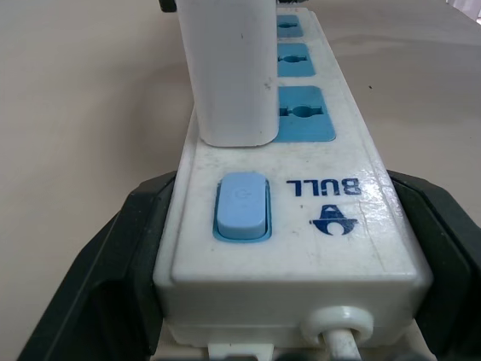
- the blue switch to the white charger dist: 0.035m
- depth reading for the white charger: 0.074m
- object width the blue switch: 0.011m
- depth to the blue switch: 0.074m
